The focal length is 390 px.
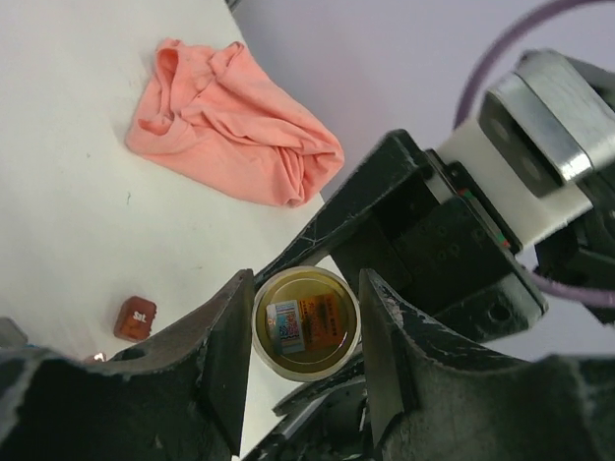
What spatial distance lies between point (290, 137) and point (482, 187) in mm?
466

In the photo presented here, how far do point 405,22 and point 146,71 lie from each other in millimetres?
417

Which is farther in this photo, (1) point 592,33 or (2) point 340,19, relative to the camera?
(2) point 340,19

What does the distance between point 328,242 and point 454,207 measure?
0.058 metres

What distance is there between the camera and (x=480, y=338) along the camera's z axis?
0.506ft

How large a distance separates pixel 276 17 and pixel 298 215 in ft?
1.365

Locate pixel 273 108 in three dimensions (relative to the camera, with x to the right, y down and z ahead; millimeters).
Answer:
(-53, -188, 590)

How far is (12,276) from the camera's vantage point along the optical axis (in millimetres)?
318

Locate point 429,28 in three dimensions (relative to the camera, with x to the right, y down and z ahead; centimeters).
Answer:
(19.7, -32.6, 60.8)

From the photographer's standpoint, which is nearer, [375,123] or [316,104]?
[375,123]

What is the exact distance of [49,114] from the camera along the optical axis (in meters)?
0.395

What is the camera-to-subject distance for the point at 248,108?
58.7 centimetres

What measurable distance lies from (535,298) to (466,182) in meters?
0.055

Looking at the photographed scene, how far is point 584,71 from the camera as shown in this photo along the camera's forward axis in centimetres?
11.6

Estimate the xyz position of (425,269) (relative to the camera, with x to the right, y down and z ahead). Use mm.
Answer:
(56, 19, 182)

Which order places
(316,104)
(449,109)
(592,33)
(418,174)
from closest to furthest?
(418,174) → (592,33) → (449,109) → (316,104)

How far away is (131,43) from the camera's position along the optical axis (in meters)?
0.518

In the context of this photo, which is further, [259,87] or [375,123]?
[375,123]

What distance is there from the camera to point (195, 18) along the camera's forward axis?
64.8cm

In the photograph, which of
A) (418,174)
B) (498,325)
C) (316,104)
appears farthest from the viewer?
(316,104)

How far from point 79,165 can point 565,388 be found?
45.5cm

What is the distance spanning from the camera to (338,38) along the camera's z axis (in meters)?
0.694

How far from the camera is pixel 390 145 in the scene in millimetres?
163
